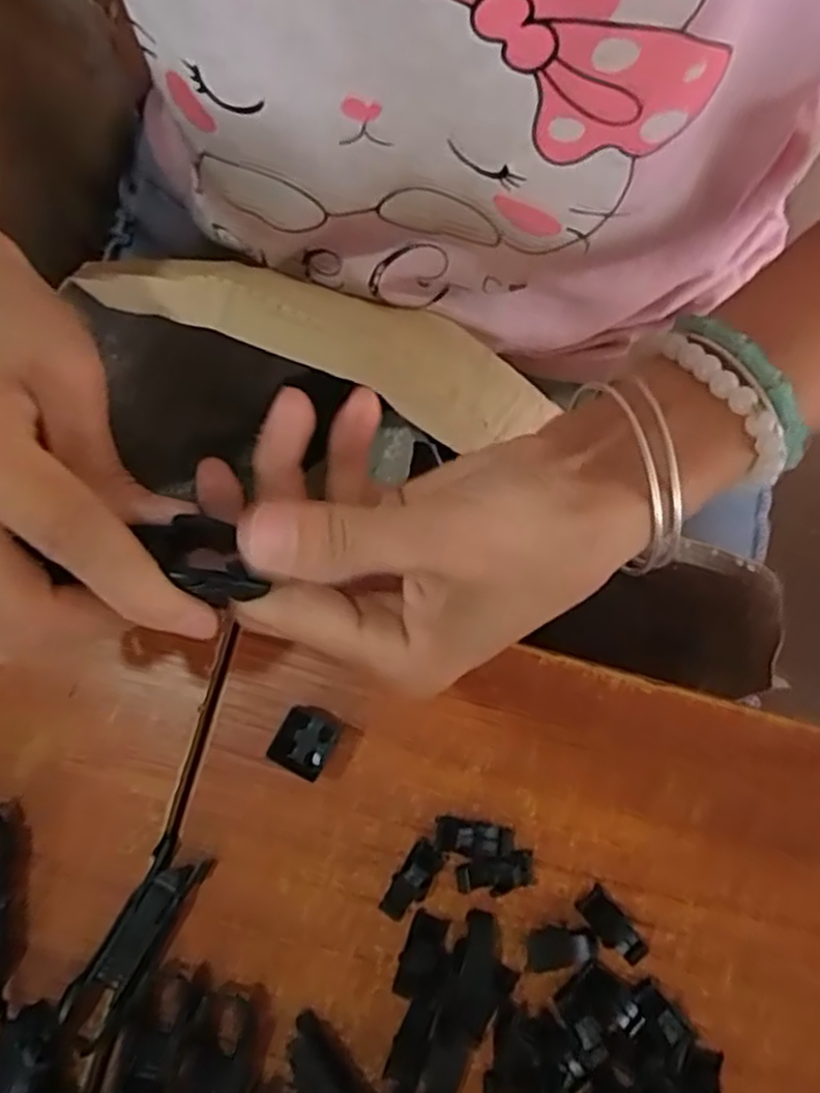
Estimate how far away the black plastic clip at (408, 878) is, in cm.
26.4
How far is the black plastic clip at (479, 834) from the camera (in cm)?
26.7
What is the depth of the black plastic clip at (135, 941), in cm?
25.9
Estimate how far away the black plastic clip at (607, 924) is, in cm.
26.3
